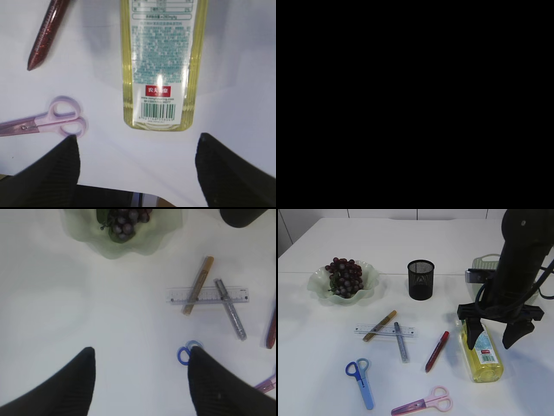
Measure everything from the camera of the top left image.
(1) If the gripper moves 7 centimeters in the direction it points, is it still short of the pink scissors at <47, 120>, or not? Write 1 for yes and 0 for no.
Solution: 1
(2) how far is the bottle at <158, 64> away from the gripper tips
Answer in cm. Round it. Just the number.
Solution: 5
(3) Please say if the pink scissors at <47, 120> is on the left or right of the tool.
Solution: left
